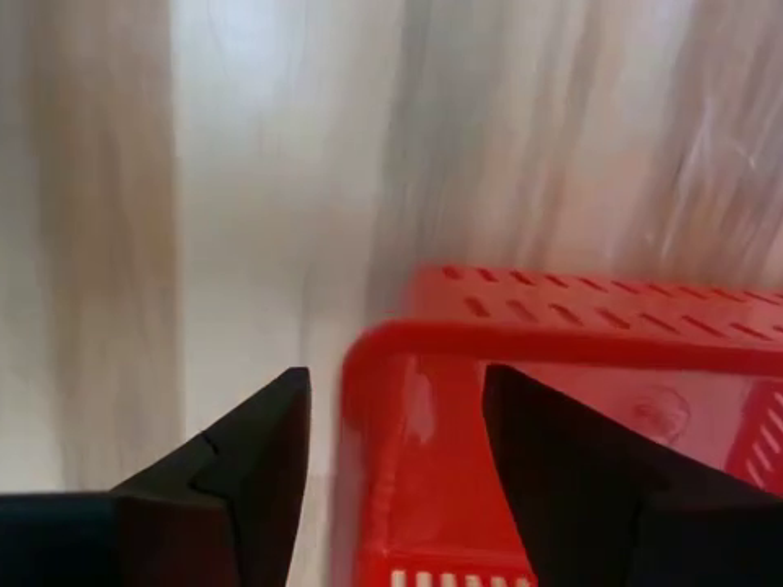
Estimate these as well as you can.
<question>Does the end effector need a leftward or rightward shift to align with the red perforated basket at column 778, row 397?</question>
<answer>right</answer>
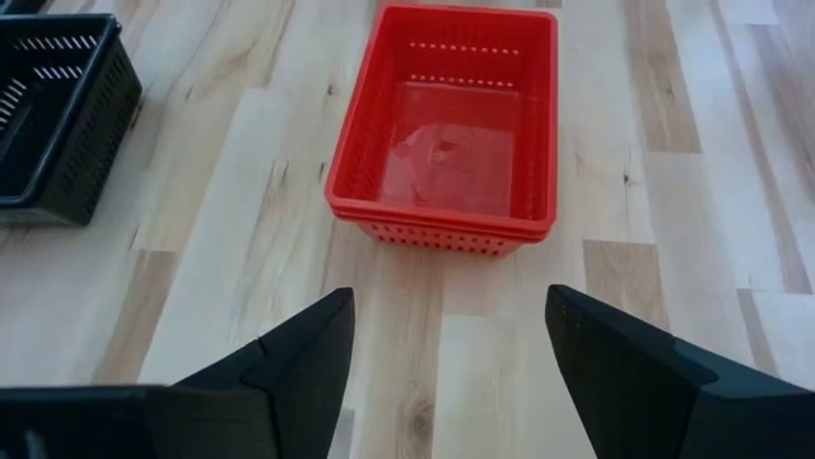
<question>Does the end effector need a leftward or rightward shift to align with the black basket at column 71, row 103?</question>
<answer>left</answer>
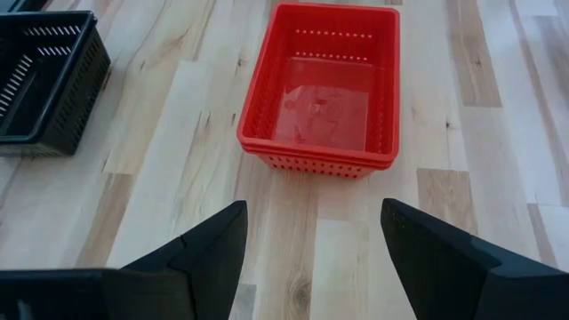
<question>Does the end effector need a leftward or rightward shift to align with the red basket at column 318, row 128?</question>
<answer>right</answer>
